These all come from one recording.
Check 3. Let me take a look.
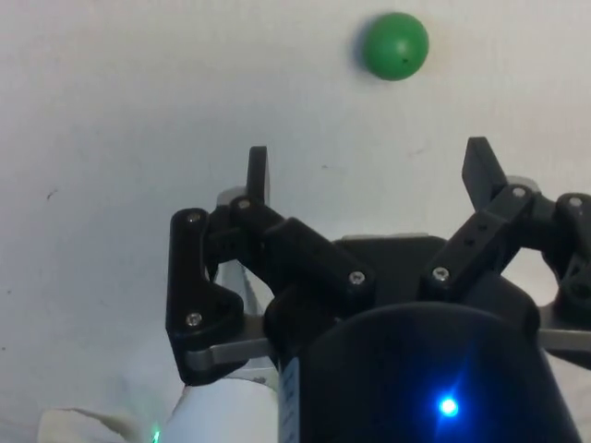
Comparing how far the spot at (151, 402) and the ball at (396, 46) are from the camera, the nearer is the ball at (396, 46).
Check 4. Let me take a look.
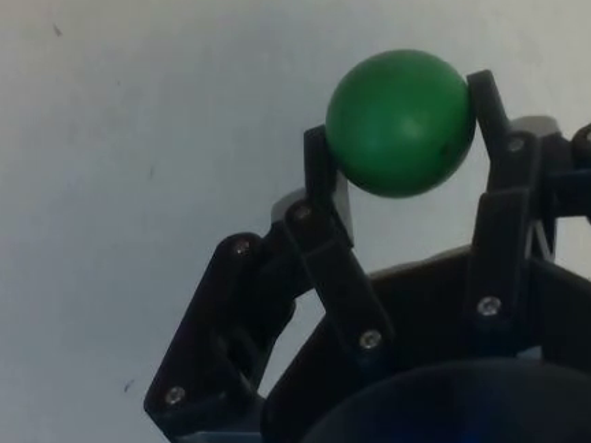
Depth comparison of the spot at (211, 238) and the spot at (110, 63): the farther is the spot at (211, 238).
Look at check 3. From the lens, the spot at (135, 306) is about 55.5 cm away.
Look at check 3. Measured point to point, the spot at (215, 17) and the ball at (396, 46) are 12.4 cm apart.
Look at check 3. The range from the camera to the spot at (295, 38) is 39.4 cm.
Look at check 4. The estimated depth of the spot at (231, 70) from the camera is 39.7 cm.
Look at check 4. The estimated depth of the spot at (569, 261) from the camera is 47.4 cm.
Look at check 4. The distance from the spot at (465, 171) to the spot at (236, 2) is 14.7 cm.
